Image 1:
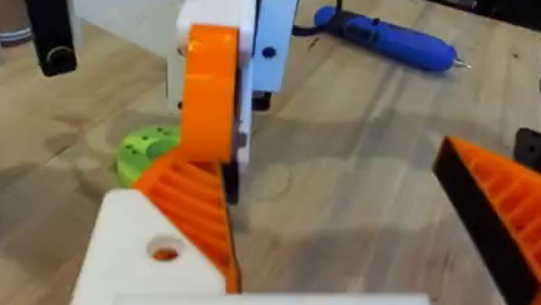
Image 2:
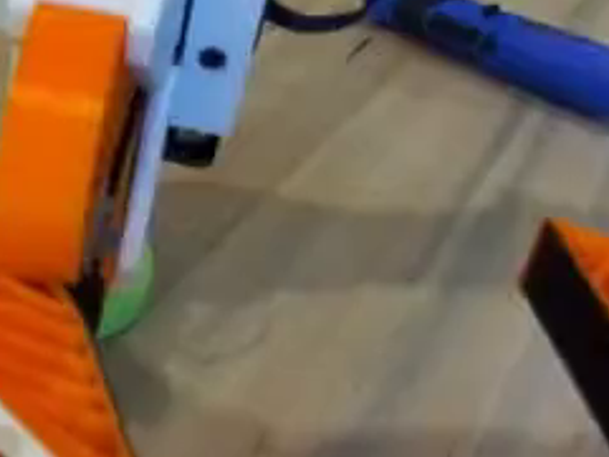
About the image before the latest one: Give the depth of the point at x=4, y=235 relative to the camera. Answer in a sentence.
The point at x=4, y=235 sits about 0.324 m away.
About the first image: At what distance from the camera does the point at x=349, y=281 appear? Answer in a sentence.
It's roughly 0.356 m from the lens.
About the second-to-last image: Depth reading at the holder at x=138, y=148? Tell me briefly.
About 0.396 m from the camera.
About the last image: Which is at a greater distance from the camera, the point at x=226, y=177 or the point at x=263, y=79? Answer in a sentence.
The point at x=263, y=79 is farther.
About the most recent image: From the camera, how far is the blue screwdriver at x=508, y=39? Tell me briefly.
Maybe 0.679 m.
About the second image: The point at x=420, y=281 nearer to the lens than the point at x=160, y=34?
no
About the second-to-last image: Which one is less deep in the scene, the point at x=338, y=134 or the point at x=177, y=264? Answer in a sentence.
I'd say the point at x=177, y=264.
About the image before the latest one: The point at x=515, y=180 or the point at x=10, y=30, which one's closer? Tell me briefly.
the point at x=515, y=180
